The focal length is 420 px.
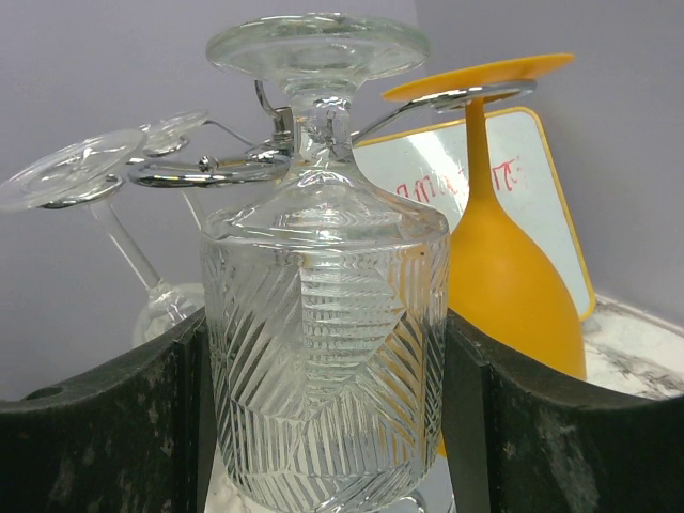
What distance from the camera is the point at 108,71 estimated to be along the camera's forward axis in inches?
20.02

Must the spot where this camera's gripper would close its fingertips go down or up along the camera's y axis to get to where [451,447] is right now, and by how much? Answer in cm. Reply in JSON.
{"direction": "down", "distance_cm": 2.8}

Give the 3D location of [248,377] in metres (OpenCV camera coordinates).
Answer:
(-0.023, 0.028, 0.097)

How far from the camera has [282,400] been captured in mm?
95

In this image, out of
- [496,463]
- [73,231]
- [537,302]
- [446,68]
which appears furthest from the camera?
[446,68]

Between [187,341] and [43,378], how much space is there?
634 millimetres

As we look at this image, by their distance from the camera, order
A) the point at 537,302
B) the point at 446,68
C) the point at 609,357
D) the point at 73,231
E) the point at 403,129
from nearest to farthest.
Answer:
the point at 537,302
the point at 609,357
the point at 73,231
the point at 446,68
the point at 403,129

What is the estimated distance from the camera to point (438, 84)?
0.151m

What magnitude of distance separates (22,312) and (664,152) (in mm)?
788

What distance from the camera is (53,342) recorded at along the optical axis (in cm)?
57.6

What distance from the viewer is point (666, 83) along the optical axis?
403 millimetres

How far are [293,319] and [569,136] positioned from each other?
1.788ft

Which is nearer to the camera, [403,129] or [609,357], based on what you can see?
[609,357]

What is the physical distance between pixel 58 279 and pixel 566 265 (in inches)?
25.71

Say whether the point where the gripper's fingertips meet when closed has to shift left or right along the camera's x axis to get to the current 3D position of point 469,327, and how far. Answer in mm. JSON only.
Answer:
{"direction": "right", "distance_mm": 40}

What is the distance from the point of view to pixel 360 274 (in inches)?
3.50

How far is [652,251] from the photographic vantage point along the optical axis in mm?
483

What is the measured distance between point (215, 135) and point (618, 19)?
0.493 meters

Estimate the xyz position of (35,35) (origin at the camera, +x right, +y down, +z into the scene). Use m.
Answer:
(-0.349, -0.252, 0.467)

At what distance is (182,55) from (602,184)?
0.555 meters

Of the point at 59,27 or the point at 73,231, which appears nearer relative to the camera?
the point at 59,27

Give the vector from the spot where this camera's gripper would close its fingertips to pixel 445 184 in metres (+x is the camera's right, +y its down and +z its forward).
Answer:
(0.132, -0.115, 0.382)

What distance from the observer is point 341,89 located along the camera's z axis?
10.2 centimetres

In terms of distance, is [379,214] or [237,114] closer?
[379,214]

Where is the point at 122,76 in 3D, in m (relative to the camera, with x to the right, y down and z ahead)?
(-0.278, -0.228, 0.516)

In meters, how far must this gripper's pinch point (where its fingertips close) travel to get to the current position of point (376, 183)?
0.412

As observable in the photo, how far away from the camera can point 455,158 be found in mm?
535
